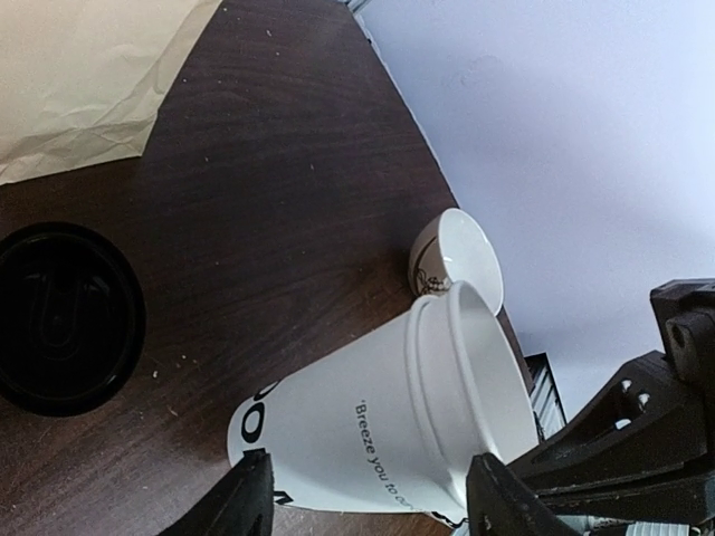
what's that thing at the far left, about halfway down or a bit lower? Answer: It's a round black plastic lid, like the kind for a takeaway coffee cup.
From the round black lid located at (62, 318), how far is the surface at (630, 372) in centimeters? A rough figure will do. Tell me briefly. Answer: Best guess: 26 cm.
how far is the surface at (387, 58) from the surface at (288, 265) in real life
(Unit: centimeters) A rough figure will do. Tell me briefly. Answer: About 47 cm apart.
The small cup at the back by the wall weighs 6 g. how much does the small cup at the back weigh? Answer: The small cup at the back weighs 6 g.
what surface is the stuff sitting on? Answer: A dark brown wood-look tabletop.
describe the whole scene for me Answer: A black gripper is around a tilted white paper cup with black printing on it, above a dark wood-look table. A smaller white cup sits behind it near a pale wall, with a black lid on the left. Part of a brown paper sheet or bag shows in the top left corner.
